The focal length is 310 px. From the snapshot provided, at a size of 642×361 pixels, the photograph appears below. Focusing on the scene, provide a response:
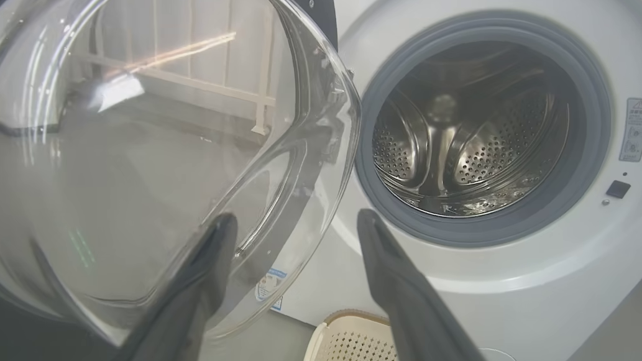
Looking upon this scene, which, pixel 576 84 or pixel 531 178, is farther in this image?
pixel 531 178

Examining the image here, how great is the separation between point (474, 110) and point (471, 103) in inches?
0.45

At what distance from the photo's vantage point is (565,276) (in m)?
0.46

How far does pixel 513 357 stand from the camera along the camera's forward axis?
21.30 inches

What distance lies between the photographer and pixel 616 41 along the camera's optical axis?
1.126 ft

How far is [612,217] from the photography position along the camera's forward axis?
42.3 centimetres

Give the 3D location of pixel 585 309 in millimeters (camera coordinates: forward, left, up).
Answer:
(474, -389, -191)

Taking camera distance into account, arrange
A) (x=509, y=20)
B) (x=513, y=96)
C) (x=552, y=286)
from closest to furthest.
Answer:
(x=509, y=20), (x=513, y=96), (x=552, y=286)

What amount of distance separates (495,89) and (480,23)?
95 millimetres

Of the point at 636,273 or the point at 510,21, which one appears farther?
the point at 636,273

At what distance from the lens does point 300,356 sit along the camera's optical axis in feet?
1.95

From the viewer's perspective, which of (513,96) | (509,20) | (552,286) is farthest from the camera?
(552,286)

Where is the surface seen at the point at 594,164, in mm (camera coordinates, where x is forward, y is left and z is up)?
(401, -345, 21)

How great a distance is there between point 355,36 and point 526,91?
23.0cm

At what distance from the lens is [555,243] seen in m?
0.46

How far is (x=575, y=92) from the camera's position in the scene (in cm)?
37.4

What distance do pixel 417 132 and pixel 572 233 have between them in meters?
0.25

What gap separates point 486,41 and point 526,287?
36.1 cm

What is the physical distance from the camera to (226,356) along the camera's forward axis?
56.3 centimetres

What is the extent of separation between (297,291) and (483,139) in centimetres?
40.7

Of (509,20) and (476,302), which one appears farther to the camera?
(476,302)

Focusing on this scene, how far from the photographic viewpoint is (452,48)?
37.6 centimetres

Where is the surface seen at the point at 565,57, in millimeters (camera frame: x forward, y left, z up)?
(358, -282, 142)
